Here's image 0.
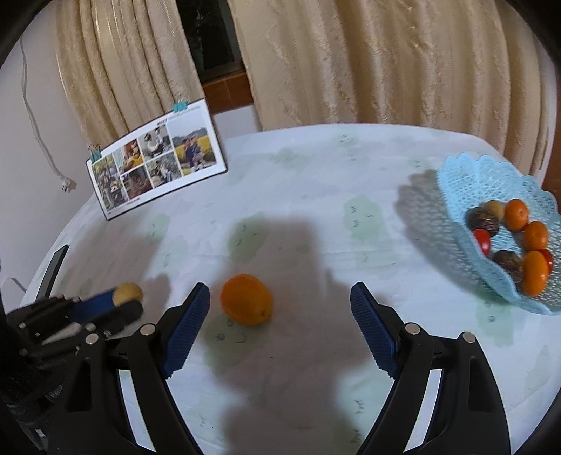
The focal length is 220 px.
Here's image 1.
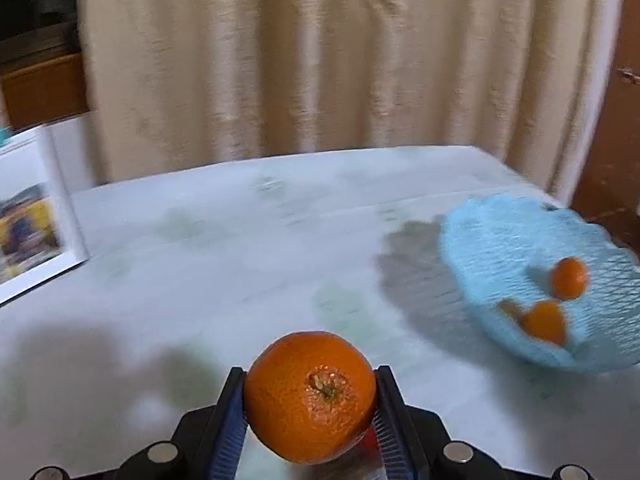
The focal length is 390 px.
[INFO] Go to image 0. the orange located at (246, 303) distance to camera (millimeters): 143
